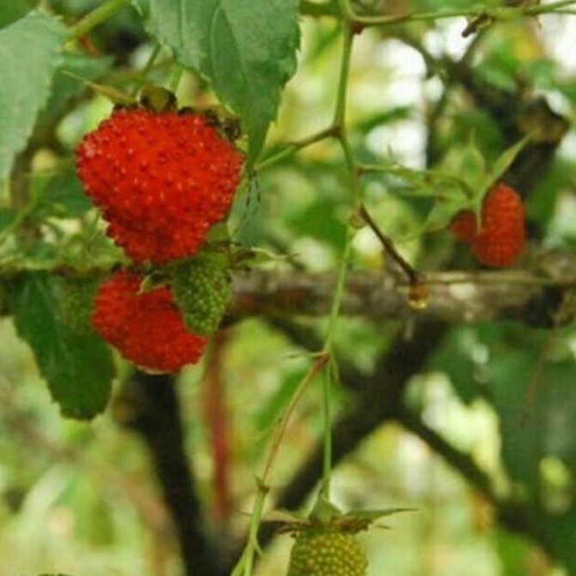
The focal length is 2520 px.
<question>What distance is the red raspberry at (158,180) from the camera at in centimetres? Leave out the unit.</question>
<answer>31.8</answer>
<question>How long would a straight line from the berry stem at (332,362) to the green berry cluster at (202,291) be in centimetres? Leave out the unit.</question>
<answer>2.7</answer>
<question>distance from camera to the berry stem at (332,362) in centimetres? Leave out the unit.</question>
<answer>34.8</answer>
<question>Which is closer to the camera if you compare the green berry cluster at (202,291) and the green leaf at (61,347)?</question>
<answer>green berry cluster</answer>
<question>what is distance of the spot at (227,39) to the camera
Answer in centimetres. Leave out the unit.</question>
<answer>31.1</answer>
<question>hey which is further back, the spot at (507,61) or the spot at (440,184)</question>
<answer>spot at (507,61)</answer>
<question>Is the spot at (134,321) less than 20 cm out from the lens?</question>
<answer>no</answer>
